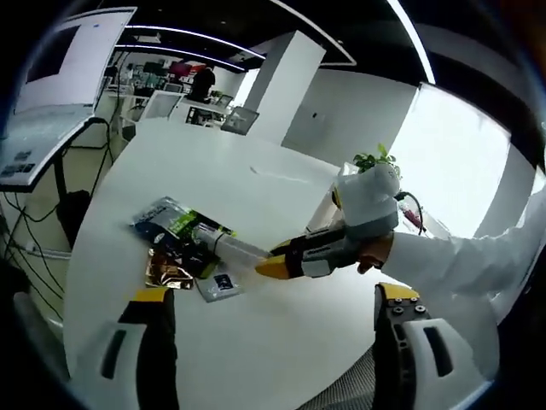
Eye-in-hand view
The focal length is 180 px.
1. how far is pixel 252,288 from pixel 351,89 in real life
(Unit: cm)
370.9
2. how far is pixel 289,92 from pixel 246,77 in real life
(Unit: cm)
364.8
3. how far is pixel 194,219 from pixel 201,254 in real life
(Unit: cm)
7.8
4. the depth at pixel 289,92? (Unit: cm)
262.3
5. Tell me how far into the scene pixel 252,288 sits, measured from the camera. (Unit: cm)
23.1
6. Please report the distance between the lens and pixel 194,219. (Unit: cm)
28.9
